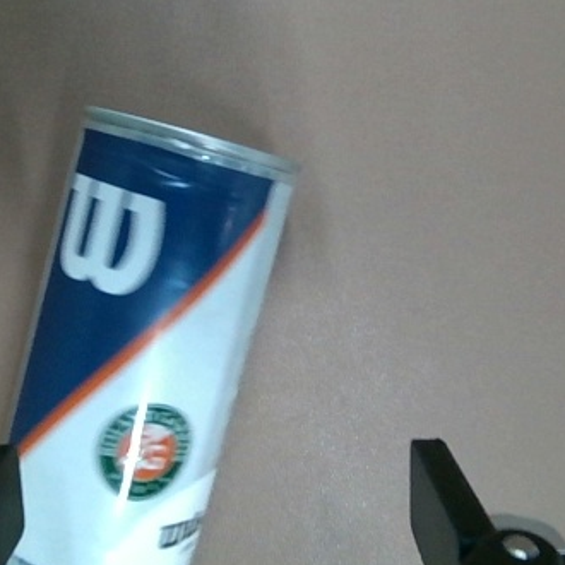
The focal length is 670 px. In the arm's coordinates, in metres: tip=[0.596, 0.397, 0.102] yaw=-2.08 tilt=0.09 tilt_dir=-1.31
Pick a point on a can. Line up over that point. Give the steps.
Can: pixel (156, 370)
Spot straight below the gripper: (216, 410)
Offset right in the picture ≈ -0.016 m
Offset up in the picture ≈ 0.015 m
Picture right, in the arm's axes = (cos(yaw), sin(yaw)) = (cos(-2.08), sin(-2.08)) = (-0.487, -0.873)
Picture up, in the arm's axes = (-sin(yaw), cos(yaw)) = (0.873, -0.487)
Move = offset right × picture right + offset up × picture up = -0.016 × (-0.487, -0.873) + 0.015 × (0.873, -0.487) = (0.021, 0.007) m
Goal = tip + move = (0.596, 0.397) + (0.021, 0.007) = (0.617, 0.404) m
Length of the move = √(0.021² + 0.007²) = 0.022 m
Lined up already (within 0.02 m)? 0.022 ≥ 0.02, so no
